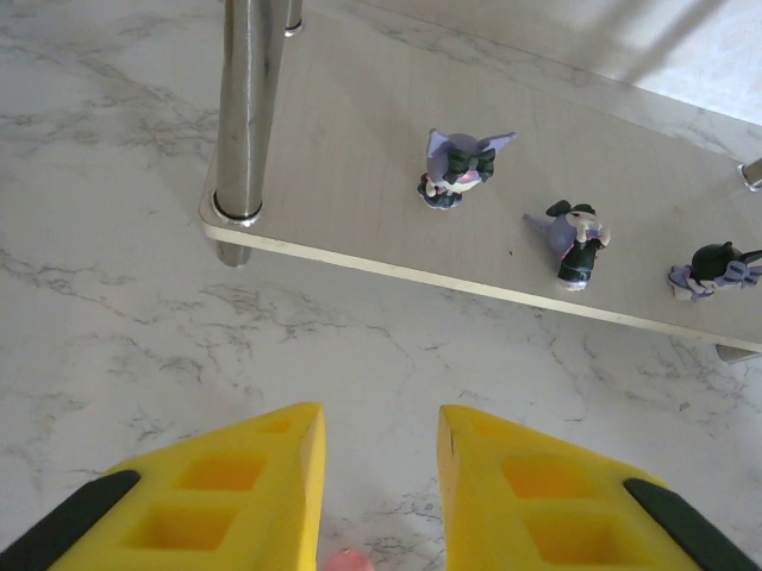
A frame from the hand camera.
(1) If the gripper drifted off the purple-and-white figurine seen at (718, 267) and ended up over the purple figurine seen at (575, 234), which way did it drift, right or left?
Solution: left
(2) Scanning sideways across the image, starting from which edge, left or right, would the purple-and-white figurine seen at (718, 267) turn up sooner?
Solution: right
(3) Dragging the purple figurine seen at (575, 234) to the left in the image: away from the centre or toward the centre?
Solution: toward the centre
